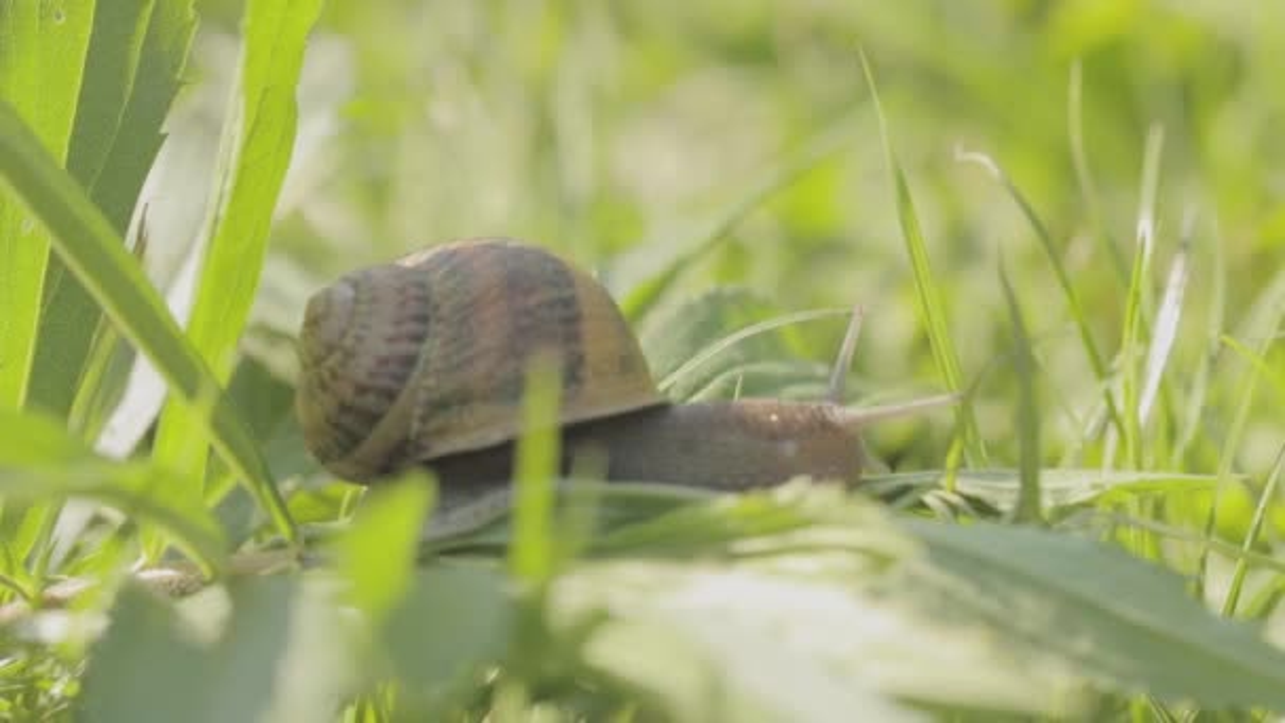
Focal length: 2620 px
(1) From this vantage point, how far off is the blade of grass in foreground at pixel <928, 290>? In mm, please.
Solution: It's roughly 238 millimetres from the lens.
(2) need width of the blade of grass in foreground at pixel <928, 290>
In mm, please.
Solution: Something like 2 millimetres.
